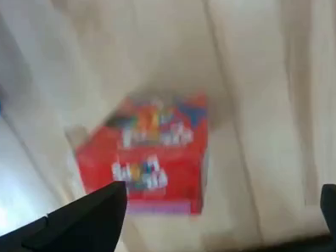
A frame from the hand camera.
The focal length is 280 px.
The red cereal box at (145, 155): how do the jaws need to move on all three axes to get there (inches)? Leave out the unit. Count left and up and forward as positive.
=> (+1.6, +0.0, +1.6)
